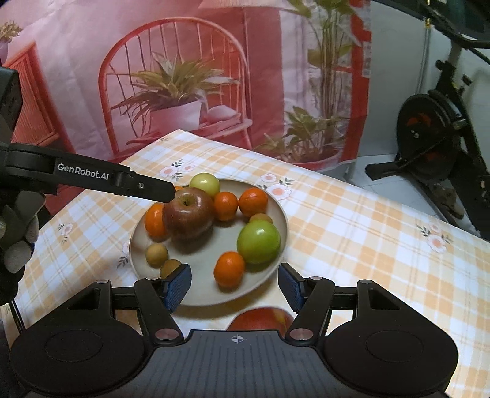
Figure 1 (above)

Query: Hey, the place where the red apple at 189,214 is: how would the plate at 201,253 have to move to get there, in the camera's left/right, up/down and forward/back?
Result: Left: 0.4 in; up: 1.9 in; back: 0.9 in
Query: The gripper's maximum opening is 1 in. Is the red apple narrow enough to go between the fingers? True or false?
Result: False
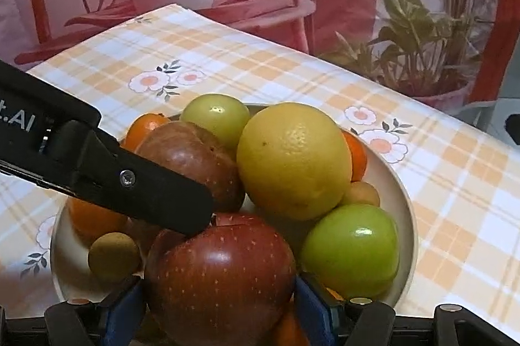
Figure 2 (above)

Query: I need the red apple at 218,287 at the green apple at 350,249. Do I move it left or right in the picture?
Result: Right
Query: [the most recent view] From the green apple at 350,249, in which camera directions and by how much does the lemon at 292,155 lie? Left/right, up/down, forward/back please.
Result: Left: 1.0 in; up: 1.6 in; forward: 0.3 in
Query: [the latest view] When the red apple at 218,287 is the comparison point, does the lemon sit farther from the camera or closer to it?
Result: Farther
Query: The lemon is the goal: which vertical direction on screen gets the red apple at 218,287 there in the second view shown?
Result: Up
